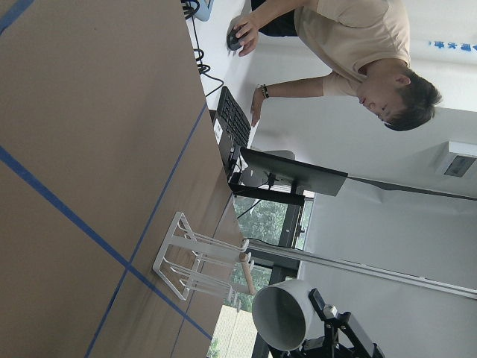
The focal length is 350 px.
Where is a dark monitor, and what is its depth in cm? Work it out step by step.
Location: (318, 179)
Endpoints: (246, 162), (341, 186)
Size in the image = √((341 - 246)² + (186 - 162)²) = 98 px
Physical size ≈ 31.5 cm
Distance = focal length · physical size / size in the image = 350 · 31.5 / 98 = 112.5 cm
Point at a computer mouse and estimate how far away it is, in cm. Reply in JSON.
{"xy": [232, 41], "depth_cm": 113.3}
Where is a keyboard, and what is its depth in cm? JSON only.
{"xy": [229, 111], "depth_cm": 123.4}
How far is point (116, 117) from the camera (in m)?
0.48
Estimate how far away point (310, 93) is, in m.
1.56
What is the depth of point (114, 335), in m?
0.59
